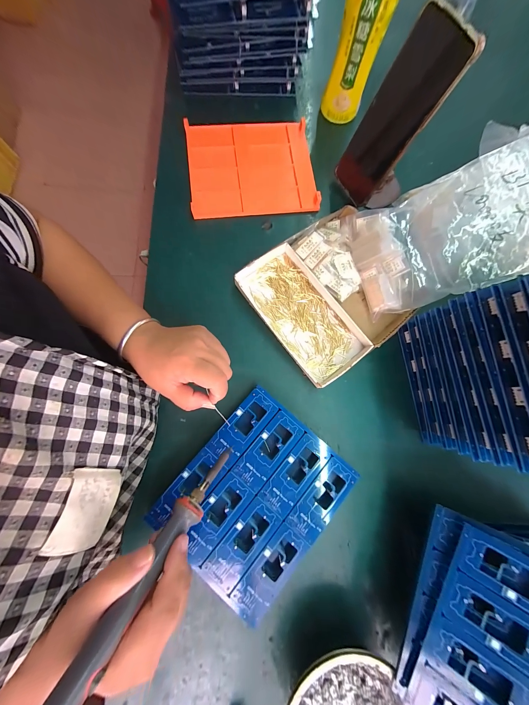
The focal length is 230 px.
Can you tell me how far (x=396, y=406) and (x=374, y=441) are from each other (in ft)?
0.186

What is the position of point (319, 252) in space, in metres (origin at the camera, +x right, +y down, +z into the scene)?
(0.077, -0.140, 0.325)

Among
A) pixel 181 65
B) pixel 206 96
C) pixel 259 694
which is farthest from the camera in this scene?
pixel 206 96

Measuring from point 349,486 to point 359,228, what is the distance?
34.1 cm

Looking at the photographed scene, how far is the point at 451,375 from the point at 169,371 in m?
0.301

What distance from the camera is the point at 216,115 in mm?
435

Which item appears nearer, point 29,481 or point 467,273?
point 29,481

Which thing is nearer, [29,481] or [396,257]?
[29,481]

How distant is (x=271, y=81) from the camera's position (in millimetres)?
405

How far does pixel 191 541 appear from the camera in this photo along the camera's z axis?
0.830 ft

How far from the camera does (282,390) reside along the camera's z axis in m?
0.311

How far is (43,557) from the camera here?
0.165 m

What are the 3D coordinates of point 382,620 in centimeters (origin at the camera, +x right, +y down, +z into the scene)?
(13.5, 30.6, 26.6)

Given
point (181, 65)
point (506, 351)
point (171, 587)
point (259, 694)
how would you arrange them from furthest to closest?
point (181, 65) → point (259, 694) → point (506, 351) → point (171, 587)

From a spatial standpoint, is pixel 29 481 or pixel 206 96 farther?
pixel 206 96

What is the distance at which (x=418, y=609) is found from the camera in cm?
22.2

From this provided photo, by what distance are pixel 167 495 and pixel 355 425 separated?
24.5 cm

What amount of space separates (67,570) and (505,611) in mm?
355

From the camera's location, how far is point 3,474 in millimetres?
157

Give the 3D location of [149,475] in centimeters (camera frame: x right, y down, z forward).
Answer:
(-14.0, 14.9, 28.3)

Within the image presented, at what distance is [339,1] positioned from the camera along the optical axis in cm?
39.1

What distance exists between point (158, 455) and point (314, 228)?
36.7 cm

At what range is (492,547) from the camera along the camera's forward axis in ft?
0.680
